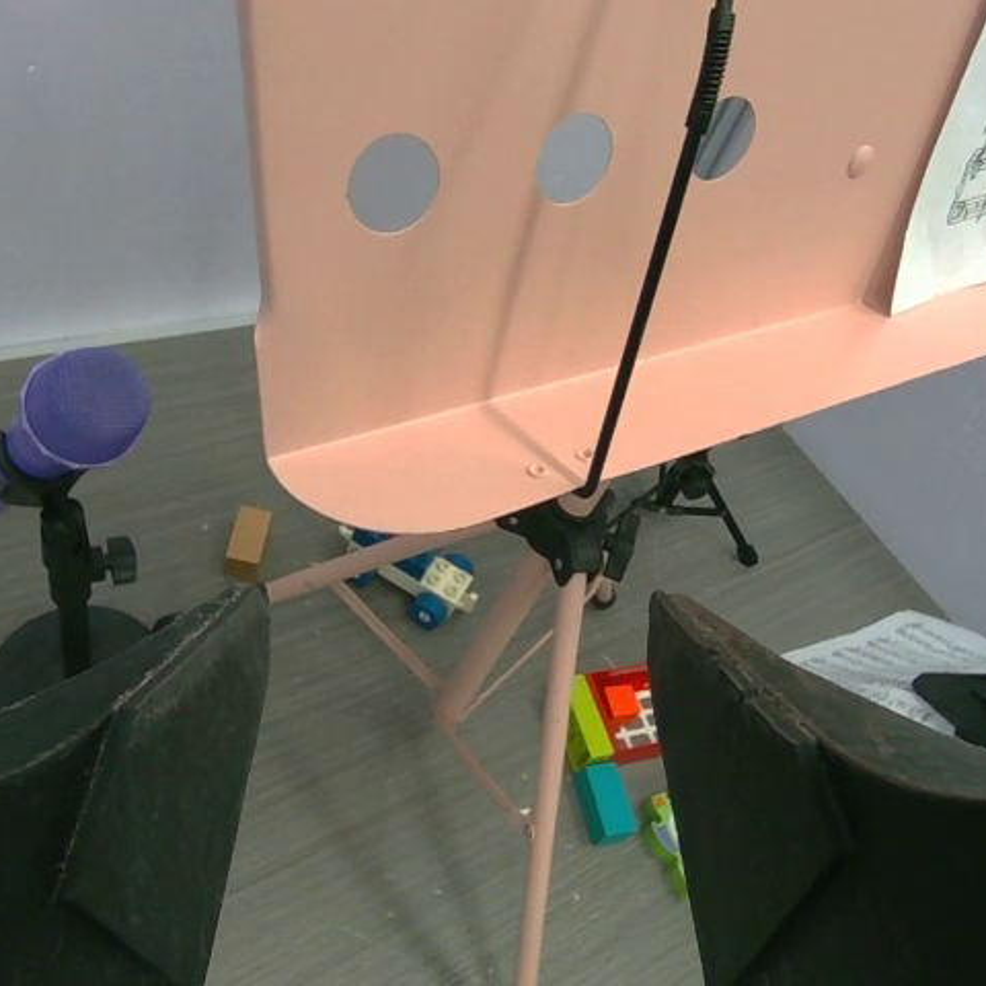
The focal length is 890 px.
Distance from the fingertips to the pink tripod-legged sheet-music holder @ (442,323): 7.5 cm.
In the pointing direction, the distance still to close between the jaws and the purple-headed microphone is 18.1 cm.
To be in line with the purple-headed microphone, the fingertips should slide 16.1 cm to the left.
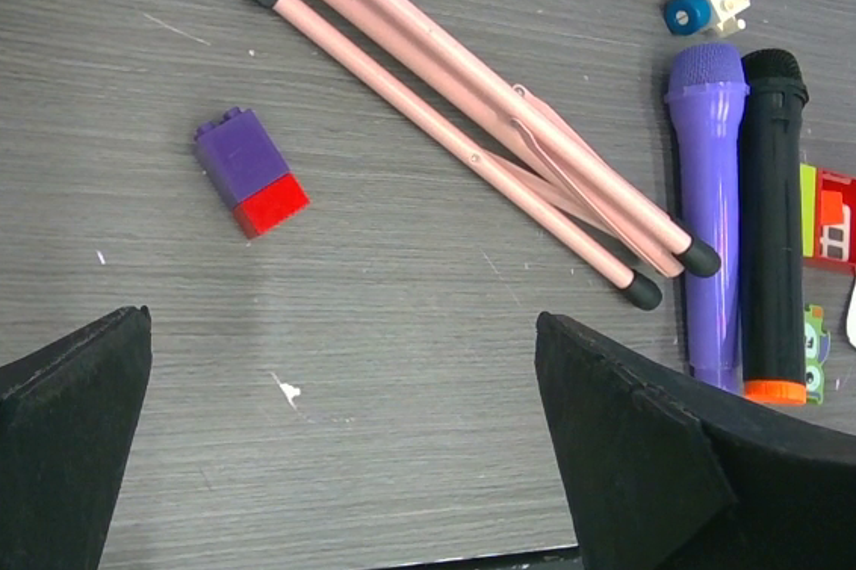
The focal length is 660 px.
Distance from the fingertips to the purple mic: 37.3 cm.
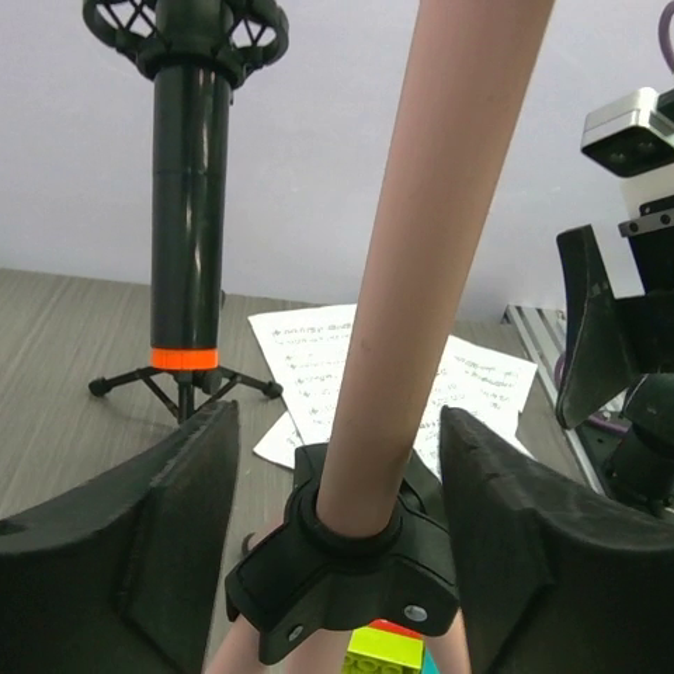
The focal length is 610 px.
Distance from the fingertips to the black clamp @ (315,582): 4.0 cm.
